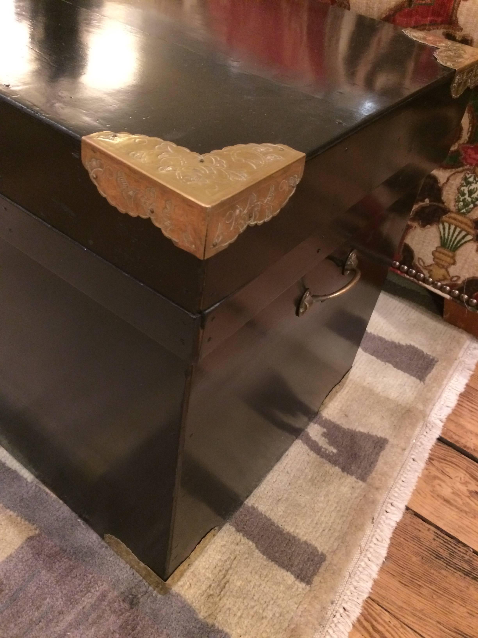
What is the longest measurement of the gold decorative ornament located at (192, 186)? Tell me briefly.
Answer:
About 137mm.
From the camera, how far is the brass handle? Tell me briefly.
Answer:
792mm, roughly.
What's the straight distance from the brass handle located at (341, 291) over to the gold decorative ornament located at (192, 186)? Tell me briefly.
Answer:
About 265mm apart.
